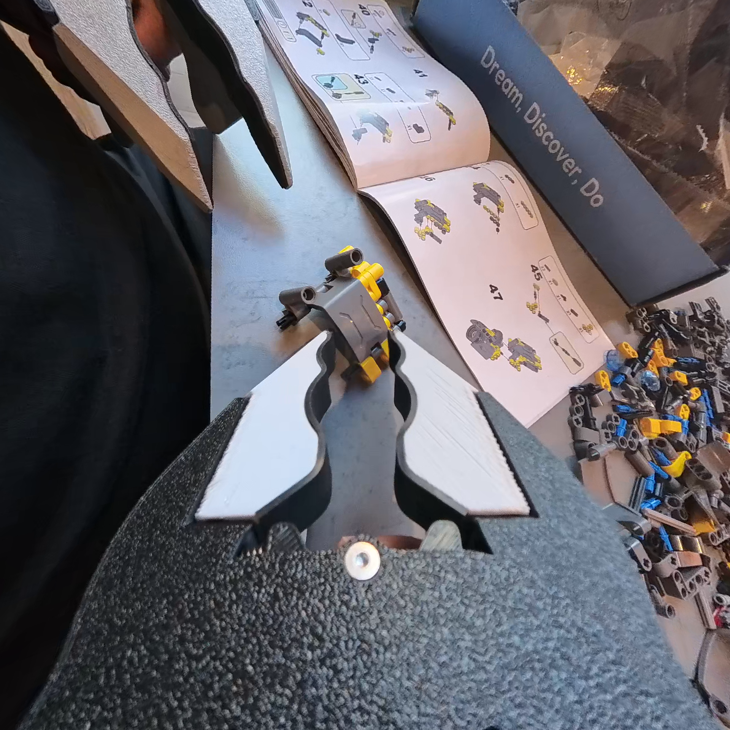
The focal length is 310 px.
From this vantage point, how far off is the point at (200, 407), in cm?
16.1 centimetres
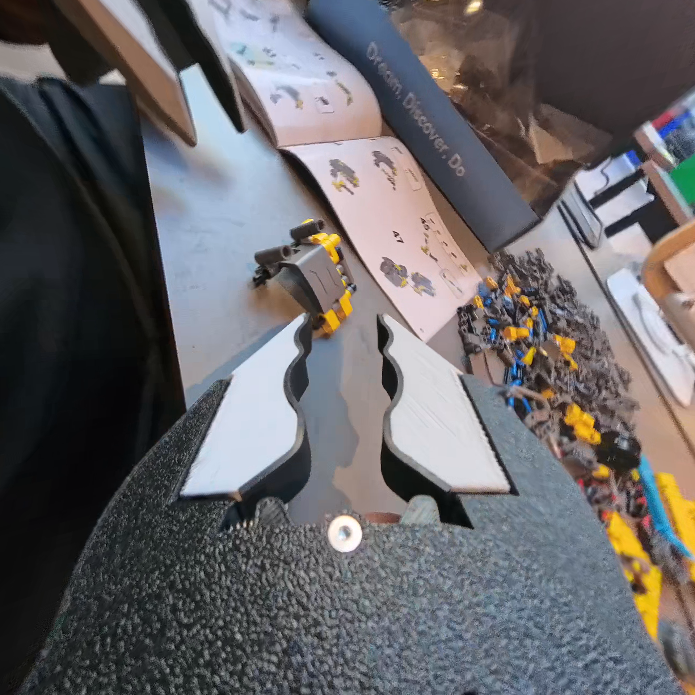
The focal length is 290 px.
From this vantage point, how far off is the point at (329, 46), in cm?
30.0 centimetres
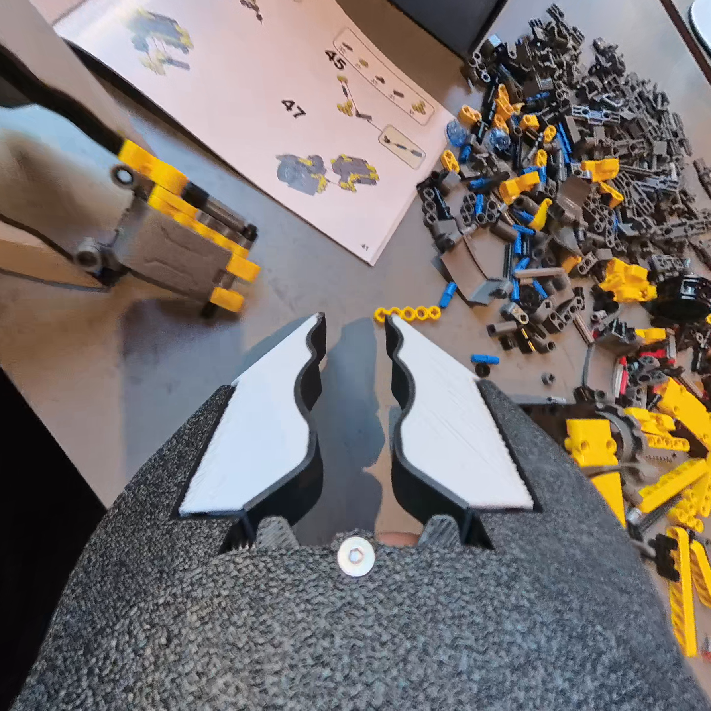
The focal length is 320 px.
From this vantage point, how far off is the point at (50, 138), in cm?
14.1 centimetres
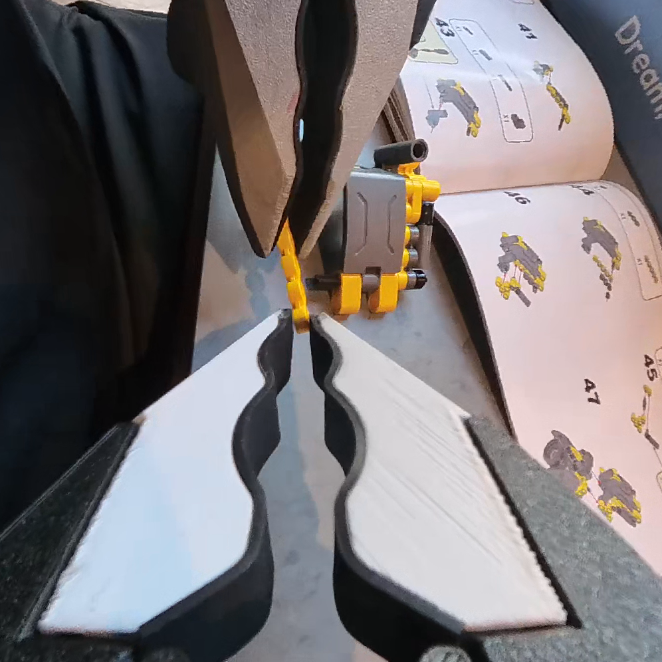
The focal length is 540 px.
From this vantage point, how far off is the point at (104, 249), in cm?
17.5 centimetres
